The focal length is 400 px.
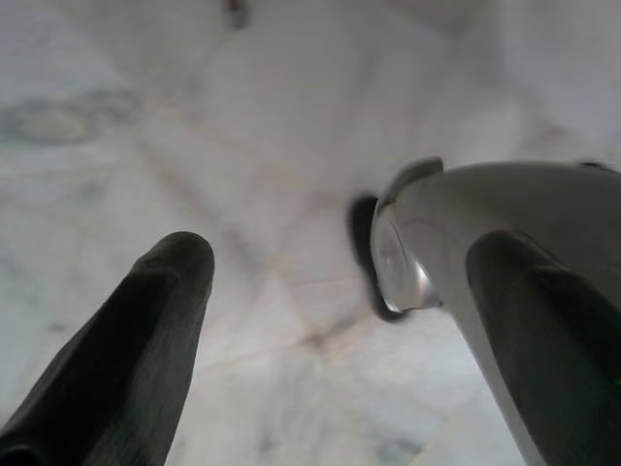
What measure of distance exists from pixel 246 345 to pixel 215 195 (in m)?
0.244

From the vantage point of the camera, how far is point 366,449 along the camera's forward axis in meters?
0.645

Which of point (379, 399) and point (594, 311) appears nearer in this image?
point (594, 311)

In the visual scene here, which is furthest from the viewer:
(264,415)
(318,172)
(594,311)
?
(264,415)

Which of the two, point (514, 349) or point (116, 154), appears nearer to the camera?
point (514, 349)

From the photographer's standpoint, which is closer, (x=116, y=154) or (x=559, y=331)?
(x=559, y=331)

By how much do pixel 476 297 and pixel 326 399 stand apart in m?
0.594

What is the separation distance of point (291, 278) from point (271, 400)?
0.211m

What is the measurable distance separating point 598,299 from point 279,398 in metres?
0.638

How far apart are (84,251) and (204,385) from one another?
0.967 ft

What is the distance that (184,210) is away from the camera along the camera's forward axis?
0.612m

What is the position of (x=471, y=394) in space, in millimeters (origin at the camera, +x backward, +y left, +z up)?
(-618, -250, -256)

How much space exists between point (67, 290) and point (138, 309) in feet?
2.311

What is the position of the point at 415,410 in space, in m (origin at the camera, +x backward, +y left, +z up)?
(-0.629, -0.165, -0.285)

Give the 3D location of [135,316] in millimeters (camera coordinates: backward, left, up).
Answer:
(-65, 30, -14)

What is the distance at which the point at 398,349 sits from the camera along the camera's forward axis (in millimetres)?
616

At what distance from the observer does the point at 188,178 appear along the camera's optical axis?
60.3 cm

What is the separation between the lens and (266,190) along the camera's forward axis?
1.958 ft

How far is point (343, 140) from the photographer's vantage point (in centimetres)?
57.8

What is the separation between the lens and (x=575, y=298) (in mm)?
69

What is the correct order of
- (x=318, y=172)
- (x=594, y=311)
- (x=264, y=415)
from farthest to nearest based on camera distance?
(x=264, y=415)
(x=318, y=172)
(x=594, y=311)

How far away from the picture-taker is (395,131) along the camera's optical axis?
0.571 m

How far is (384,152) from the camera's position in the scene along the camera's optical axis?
57.6cm
